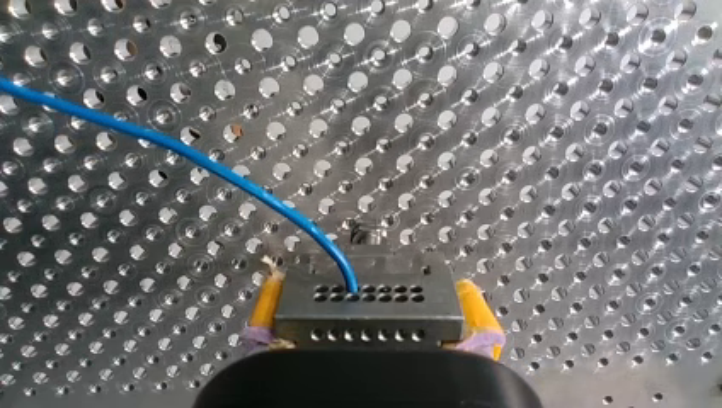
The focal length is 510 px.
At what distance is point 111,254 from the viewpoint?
267 millimetres

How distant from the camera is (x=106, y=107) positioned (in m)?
0.235

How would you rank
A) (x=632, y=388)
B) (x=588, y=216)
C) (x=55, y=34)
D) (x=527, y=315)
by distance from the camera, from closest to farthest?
(x=55, y=34) → (x=588, y=216) → (x=527, y=315) → (x=632, y=388)

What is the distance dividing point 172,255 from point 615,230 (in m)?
0.228

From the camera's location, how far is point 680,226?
0.260m

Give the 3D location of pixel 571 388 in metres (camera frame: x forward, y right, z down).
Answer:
(0.305, 0.123, 0.101)

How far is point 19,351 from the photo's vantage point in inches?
11.59

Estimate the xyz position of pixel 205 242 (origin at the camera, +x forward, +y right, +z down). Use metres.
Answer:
(0.264, -0.081, 0.012)

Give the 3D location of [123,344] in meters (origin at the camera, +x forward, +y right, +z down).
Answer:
(0.292, -0.136, 0.072)

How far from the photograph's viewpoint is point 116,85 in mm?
230

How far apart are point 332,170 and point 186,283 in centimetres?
10.2

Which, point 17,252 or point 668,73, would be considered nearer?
point 668,73

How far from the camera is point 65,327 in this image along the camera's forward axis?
0.943 ft

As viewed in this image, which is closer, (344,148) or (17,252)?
(344,148)

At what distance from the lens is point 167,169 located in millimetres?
247

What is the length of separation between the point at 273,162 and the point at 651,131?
17.8cm

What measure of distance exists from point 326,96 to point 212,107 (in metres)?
0.052

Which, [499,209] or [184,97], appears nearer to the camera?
[184,97]

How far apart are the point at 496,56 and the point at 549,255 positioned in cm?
10.7

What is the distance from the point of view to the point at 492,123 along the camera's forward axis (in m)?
0.237

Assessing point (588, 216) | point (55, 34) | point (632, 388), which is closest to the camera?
point (55, 34)

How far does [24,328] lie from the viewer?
288mm

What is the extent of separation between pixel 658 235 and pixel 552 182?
6.6 cm
